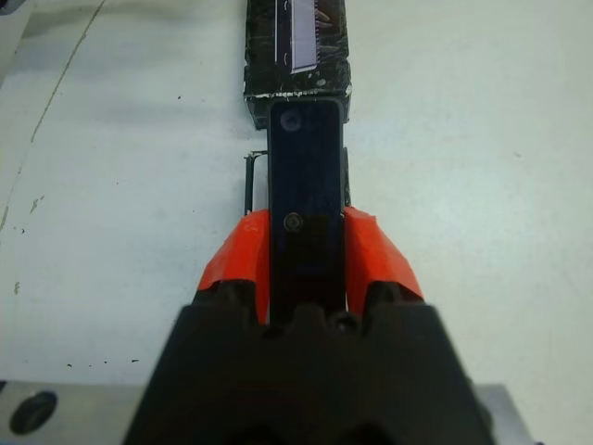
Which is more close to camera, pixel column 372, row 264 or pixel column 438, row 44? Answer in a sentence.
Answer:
Pixel column 372, row 264 sits closer.
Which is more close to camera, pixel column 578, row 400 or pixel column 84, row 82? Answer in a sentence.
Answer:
Pixel column 578, row 400 sits closer.
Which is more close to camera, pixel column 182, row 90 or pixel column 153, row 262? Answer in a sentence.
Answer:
Pixel column 153, row 262 sits closer.
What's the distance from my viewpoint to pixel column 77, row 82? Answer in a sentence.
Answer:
It's about 17.8 cm away.
